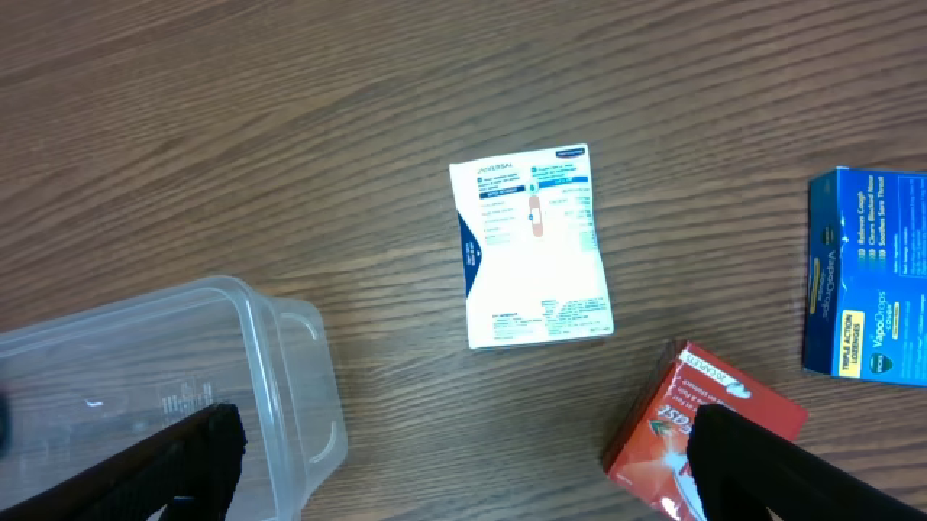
What's the distance between the gripper's fingertips and the blue box @ (866, 204)?
About 10.8 in
What's the distance between the gripper's fingertips and the container @ (113, 369)?
About 13.9 in
